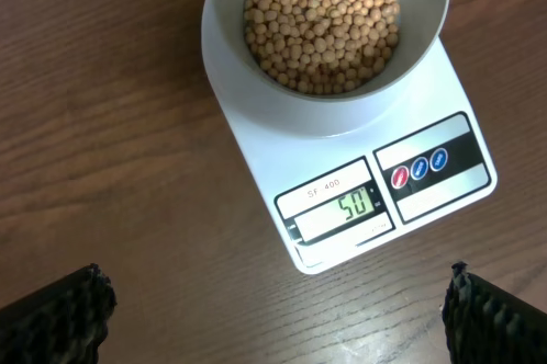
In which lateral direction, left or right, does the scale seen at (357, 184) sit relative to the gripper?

Right

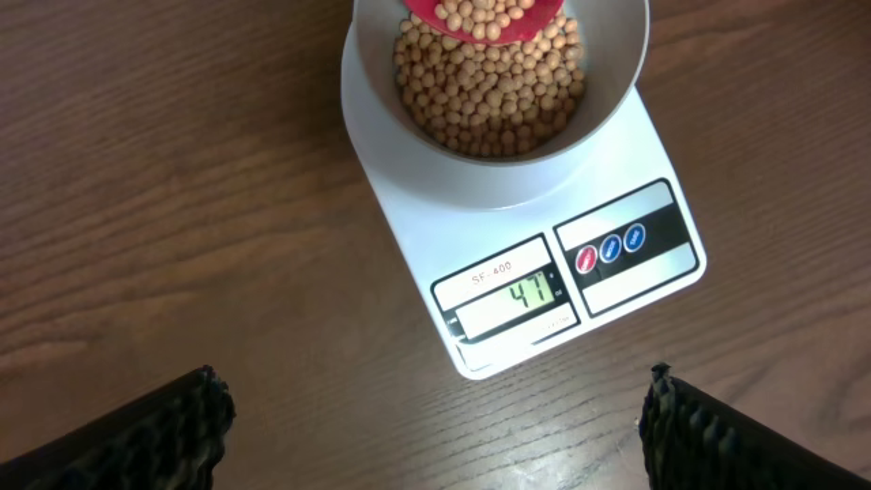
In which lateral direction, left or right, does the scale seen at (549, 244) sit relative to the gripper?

Right

